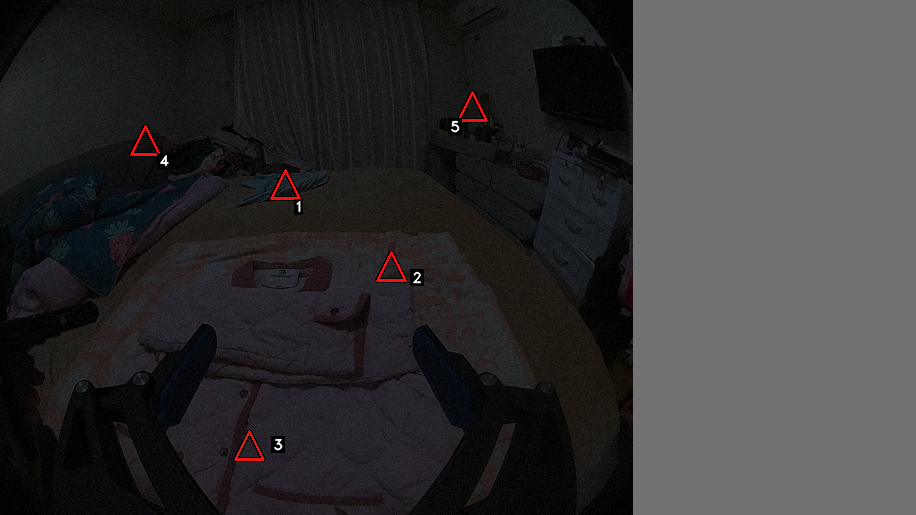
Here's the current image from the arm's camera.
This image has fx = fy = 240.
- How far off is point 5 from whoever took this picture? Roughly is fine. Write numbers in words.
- One thousand eight hundred ninety-nine millimetres.
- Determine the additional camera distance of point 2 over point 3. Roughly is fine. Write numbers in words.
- Three hundred forty-two millimetres.
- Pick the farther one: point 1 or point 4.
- Point 4.
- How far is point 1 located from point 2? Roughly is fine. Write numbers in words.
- Eight hundred thirty-five millimetres.
